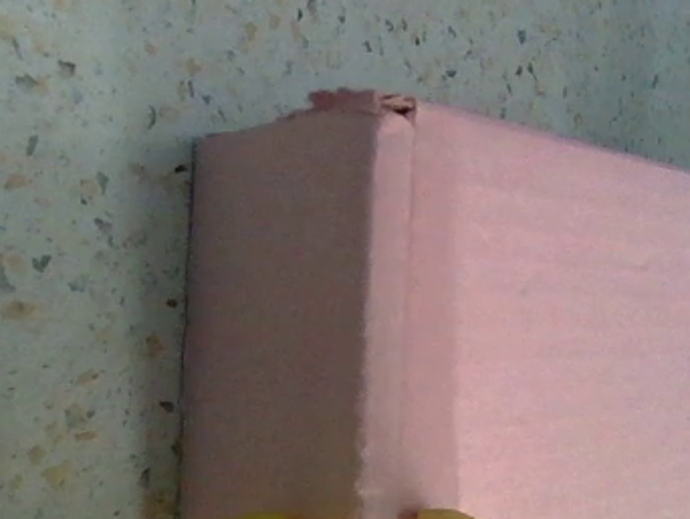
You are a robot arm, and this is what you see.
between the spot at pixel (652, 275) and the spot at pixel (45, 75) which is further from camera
The spot at pixel (652, 275)
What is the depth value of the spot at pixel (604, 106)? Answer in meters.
0.246 meters
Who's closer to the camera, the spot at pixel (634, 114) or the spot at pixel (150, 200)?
The spot at pixel (150, 200)
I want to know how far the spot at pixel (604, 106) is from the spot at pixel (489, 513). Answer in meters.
0.178 meters
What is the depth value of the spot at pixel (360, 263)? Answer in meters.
0.085 meters
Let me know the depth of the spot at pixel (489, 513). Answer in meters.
0.099 meters
